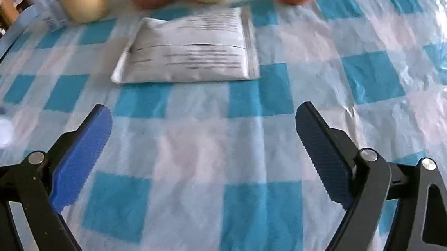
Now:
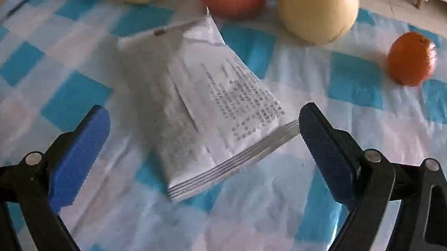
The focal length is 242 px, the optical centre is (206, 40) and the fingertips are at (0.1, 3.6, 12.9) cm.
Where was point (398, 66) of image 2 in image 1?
out of view
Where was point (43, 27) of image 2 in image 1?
[29, 60]
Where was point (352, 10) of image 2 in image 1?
out of view
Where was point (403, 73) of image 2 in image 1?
out of view
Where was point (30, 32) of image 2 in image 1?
[19, 67]
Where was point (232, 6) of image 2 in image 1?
out of view
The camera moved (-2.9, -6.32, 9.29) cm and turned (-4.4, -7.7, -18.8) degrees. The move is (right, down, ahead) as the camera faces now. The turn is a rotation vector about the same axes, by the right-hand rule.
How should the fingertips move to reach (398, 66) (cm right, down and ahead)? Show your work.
Same point in image 1: out of view, so can't triangulate
Depth by eye: about 16.8 cm
Right of the camera: about 17.6 cm
Down from the camera: about 2.3 cm
Offset = (right, down, depth) - fingertips = (17.6, 2.3, 16.8) - (0.1, 3.6, 12.9) = (17.5, -1.3, 3.9) cm
Would closing now pinch that exact spot? no
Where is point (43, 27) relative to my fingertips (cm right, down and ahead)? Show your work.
Same point in image 1: (29, 60)
Lens distortion: too large to triangulate
Depth by eye: about 26.1 cm
Right of the camera: about -21.0 cm
Down from the camera: about -1.7 cm
Offset = (right, down, depth) - fingertips = (-21.0, -1.7, 26.1) - (0.1, 3.6, 12.9) = (-21.1, -5.3, 13.2) cm
Would closing now pinch that exact spot? no
